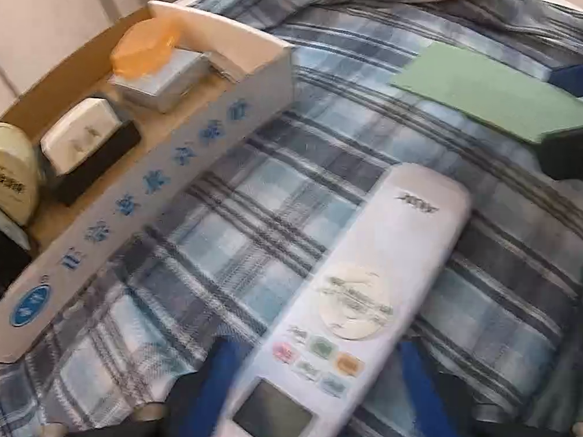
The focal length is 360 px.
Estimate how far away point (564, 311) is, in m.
0.129
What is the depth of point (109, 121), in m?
0.170
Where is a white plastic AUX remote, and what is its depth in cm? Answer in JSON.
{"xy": [297, 389], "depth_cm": 11.4}
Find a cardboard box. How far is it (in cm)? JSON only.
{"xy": [76, 238], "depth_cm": 13.5}
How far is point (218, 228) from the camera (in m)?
0.166
